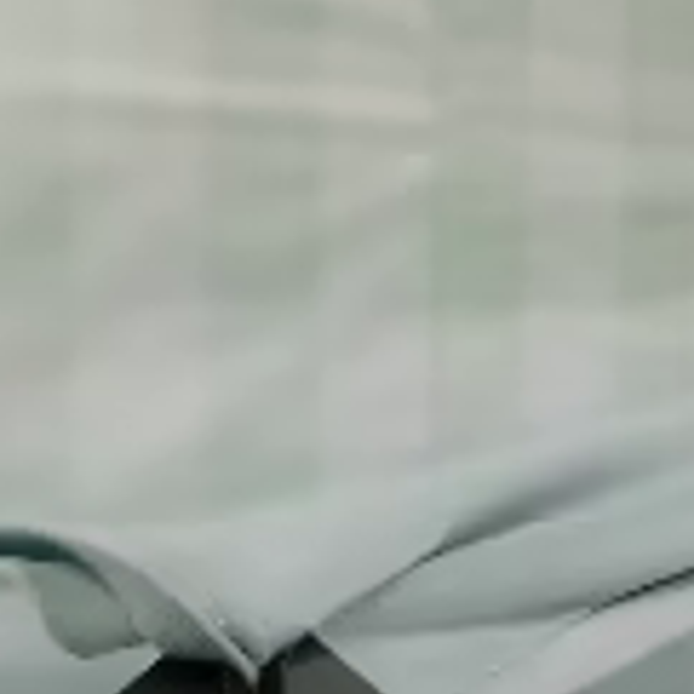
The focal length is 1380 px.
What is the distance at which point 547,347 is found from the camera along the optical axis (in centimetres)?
45.5

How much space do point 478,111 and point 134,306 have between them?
0.135 metres

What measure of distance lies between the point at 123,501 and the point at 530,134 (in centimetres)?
18.2

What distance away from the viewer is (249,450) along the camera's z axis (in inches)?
15.53

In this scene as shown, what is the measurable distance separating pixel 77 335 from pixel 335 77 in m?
0.113

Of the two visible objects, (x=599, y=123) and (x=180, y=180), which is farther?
(x=599, y=123)

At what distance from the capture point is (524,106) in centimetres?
45.2

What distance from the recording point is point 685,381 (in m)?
0.489

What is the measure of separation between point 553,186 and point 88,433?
0.180m

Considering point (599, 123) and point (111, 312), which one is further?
point (599, 123)

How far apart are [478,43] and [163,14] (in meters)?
0.109

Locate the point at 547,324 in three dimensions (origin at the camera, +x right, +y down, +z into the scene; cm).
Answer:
(6.5, -0.7, 45.6)

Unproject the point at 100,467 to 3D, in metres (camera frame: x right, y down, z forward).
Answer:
(-0.067, 0.032, 0.369)

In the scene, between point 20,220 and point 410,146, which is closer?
point 20,220

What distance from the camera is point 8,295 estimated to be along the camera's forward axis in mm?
357

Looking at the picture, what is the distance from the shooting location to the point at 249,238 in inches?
15.63

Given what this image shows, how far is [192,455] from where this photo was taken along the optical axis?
384mm

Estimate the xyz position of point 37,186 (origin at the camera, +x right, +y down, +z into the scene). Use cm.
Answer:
(-8.2, -4.2, 36.3)

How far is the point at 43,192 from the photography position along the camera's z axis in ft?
1.194

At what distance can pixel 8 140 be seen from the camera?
35.9cm
